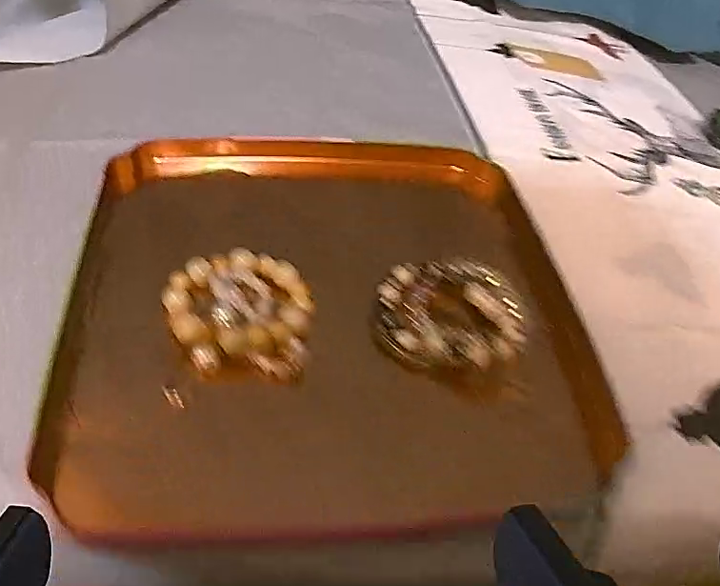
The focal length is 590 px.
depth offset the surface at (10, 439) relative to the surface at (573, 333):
-7.0 cm.
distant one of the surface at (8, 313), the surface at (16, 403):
The surface at (8, 313).
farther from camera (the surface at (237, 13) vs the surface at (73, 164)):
The surface at (237, 13).
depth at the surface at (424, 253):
32.6 cm.
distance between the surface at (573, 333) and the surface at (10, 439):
27.1 cm.
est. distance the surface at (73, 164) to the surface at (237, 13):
31.5 cm.
